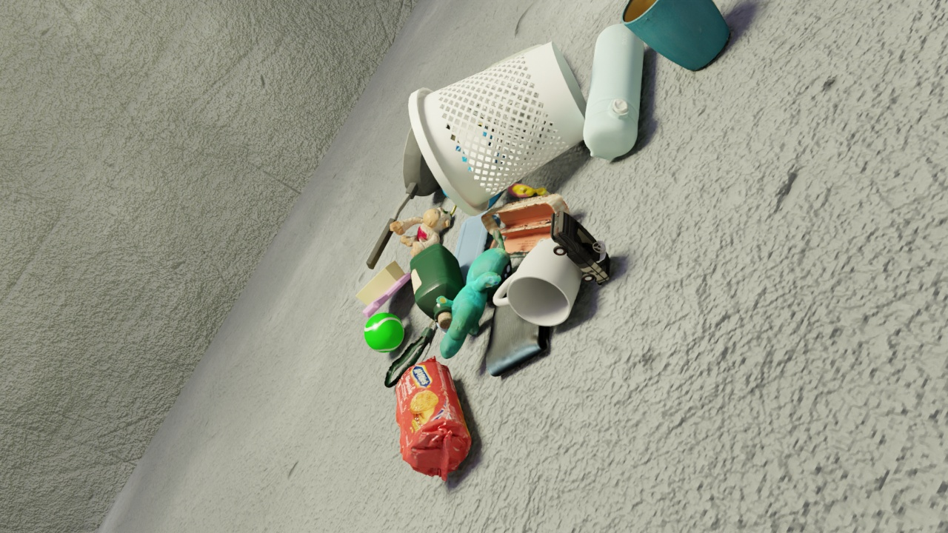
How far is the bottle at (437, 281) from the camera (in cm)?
93.8
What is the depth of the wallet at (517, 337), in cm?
80.7
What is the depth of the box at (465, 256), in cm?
100.2
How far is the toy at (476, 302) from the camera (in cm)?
87.4
